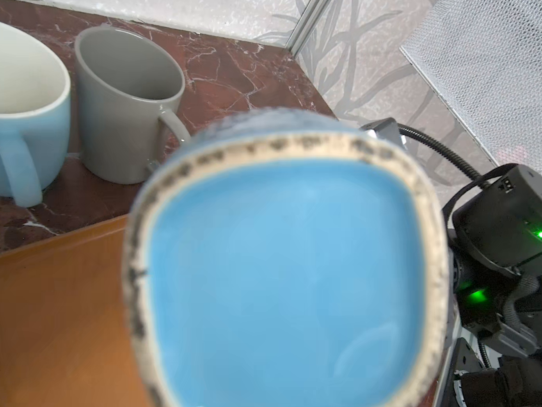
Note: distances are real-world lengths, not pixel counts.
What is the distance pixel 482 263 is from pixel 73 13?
1.803ft

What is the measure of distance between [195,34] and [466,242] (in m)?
0.539

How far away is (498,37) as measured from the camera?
0.459 m

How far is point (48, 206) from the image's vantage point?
252 millimetres

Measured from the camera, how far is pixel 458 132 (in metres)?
0.564

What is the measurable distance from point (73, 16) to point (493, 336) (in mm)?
592

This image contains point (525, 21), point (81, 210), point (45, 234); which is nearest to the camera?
point (45, 234)

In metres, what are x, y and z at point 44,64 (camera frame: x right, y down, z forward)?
(-0.168, -0.096, 0.212)

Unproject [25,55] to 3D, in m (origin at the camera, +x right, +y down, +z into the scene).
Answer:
(-0.180, -0.102, 0.210)

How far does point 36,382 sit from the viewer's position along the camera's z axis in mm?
190

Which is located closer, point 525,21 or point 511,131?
point 525,21

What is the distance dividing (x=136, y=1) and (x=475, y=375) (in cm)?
77.1

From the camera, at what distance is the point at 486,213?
6.96 inches

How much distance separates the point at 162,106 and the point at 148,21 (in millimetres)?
366

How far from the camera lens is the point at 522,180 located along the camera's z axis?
0.162m

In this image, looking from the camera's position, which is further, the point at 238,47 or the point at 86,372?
the point at 238,47

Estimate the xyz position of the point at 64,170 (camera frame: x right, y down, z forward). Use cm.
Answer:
(-20.2, -3.0, 27.5)

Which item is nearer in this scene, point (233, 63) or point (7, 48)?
point (7, 48)

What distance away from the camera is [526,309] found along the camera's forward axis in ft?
0.665

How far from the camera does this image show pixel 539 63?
0.433m

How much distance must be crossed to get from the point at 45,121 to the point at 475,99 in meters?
0.660

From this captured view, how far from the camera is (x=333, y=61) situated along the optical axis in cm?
70.7

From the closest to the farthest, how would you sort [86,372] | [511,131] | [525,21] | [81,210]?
1. [86,372]
2. [81,210]
3. [525,21]
4. [511,131]
